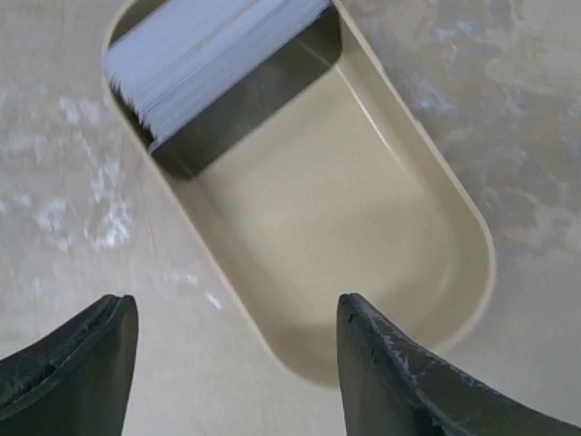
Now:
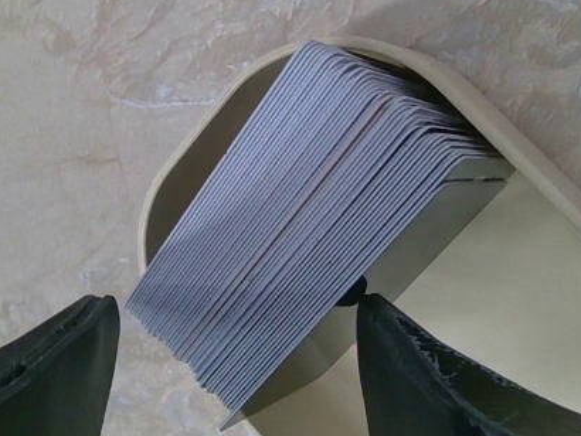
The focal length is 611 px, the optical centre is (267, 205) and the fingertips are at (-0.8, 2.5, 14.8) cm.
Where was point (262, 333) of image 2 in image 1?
[181, 95]
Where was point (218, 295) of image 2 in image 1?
[164, 66]
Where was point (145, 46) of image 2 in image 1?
out of view
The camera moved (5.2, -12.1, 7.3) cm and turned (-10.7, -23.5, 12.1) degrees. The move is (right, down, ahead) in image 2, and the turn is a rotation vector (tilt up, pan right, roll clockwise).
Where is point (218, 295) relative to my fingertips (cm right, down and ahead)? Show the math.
In image 1: (164, 66)
Lens distortion: small
Without the rotation = (164, 66) rotated by (10.7, 23.5, -12.1) degrees = (377, -63)
Parallax in y = -63 - 295 = -358 px
Pixels from centre = -63 - 205 = -268 px
Depth = (focal length × move down - pixels from centre × move ahead) / parallax = (611 × (-12.1) - (-268) × 7.3) / (-358) = (-7393.1 - (-1956.4)) / (-358) = -5436.7 / (-358) = 15.2 cm
Right of the camera = (x - centre x) × depth / focal length = (218 - 267) × 15.2 / 611 = -1.2 cm
Down from the camera = (y - centre y) × depth / focal length = (295 - 205) × 15.2 / 611 = 2.2 cm
From the fingertips = (right, down, depth) - fingertips = (-1.2, 2.2, 15.2) - (-0.8, 2.5, 14.8) = (-0.4, -0.3, 0.4) cm
Would the fingertips close on that exact spot? yes
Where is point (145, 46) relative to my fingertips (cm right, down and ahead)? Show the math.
In image 1: out of view, so can't triangulate
Depth by eye ≈ 20.5 cm
Right of the camera = (x - centre x) × depth / focal length = (145 - 267) × 20.5 / 611 = -4.1 cm
Down from the camera = (y - centre y) × depth / focal length = (46 - 205) × 20.5 / 611 = -5.3 cm
From the fingertips = (right, down, depth) - fingertips = (-4.1, -5.3, 20.5) - (-0.8, 2.5, 14.8) = (-3.3, -7.8, 5.7) cm
Would the fingertips close on that exact spot? no
